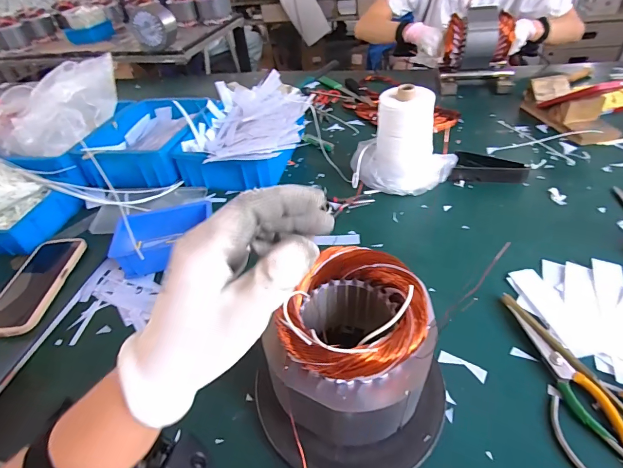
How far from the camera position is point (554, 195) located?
23.96 inches

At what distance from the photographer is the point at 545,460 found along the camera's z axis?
0.337 m

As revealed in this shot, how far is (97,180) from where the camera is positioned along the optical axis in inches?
27.15

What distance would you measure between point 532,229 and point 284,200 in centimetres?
50.0

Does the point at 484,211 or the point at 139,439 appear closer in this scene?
the point at 139,439

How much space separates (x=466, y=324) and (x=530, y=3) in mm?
1116

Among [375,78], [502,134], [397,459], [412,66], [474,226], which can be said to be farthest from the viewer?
[412,66]

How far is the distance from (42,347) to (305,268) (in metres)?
0.457

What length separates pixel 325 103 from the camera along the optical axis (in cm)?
98.8

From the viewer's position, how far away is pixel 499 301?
45.5 centimetres

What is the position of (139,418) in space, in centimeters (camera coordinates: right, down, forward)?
(-9.1, 9.6, 18.8)

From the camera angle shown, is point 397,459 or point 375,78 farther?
point 375,78

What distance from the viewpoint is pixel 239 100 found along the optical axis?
0.813 meters

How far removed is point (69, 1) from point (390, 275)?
2.296 meters

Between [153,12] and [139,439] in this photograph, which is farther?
[153,12]

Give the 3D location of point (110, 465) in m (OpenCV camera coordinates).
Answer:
(-0.118, 0.135, 0.209)

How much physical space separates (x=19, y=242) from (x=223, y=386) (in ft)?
1.423

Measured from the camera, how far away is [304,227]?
0.749ft

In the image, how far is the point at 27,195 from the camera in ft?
2.072

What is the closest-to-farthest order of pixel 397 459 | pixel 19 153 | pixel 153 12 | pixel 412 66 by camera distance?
1. pixel 397 459
2. pixel 19 153
3. pixel 153 12
4. pixel 412 66

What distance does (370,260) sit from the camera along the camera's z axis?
0.334 m

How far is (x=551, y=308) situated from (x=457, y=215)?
0.650 feet

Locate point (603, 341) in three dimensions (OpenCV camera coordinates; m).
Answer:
(0.327, 0.119, 0.410)
